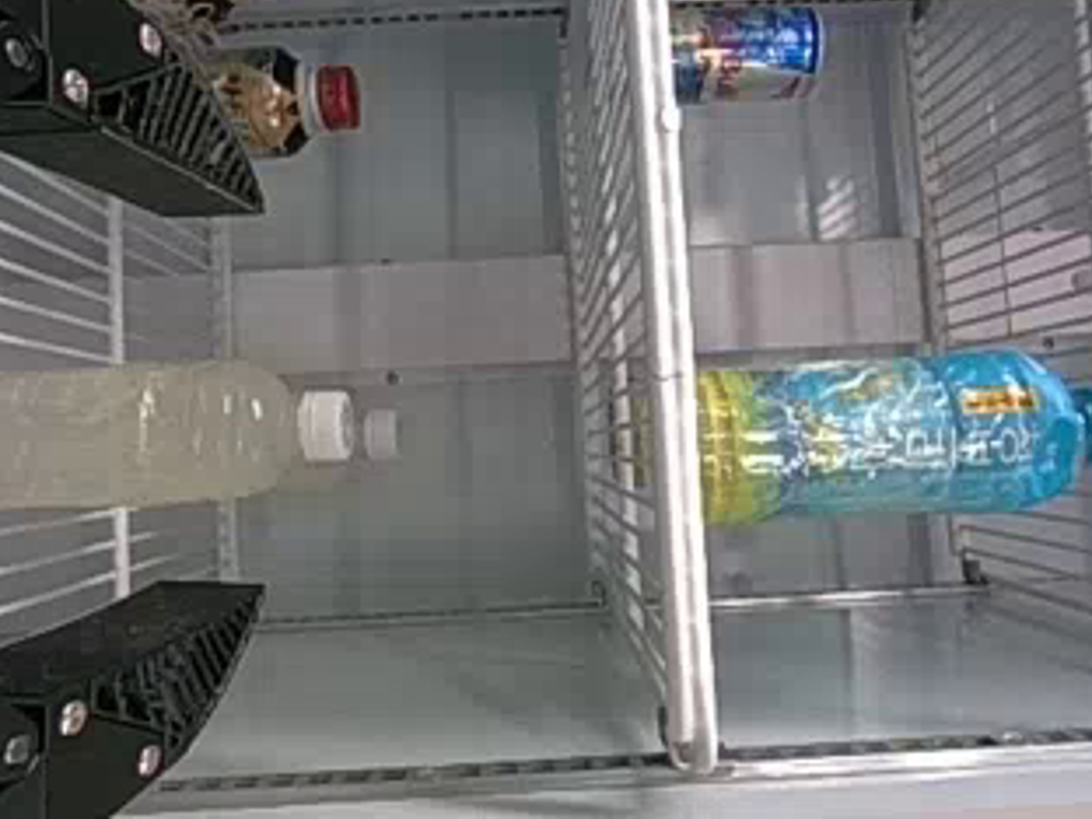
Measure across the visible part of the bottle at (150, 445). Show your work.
Physical size ≈ 5.8 cm
Edge pixels: (148, 364), (153, 504)
Apparent size = sqrt((153 - 148)^2 + (504 - 364)^2) = 140 px
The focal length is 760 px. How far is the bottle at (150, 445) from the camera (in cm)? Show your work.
Depth = focal length * physical size / apparent size = 760 * 5.8 / 140 = 31.5 cm
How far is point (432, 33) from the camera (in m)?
0.620
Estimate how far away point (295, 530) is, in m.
0.604
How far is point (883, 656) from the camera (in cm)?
41.4
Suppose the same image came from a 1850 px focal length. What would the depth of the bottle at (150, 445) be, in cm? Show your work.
Depth = focal length * physical size / apparent size = 1850 * 5.8 / 140 = 76.6 cm
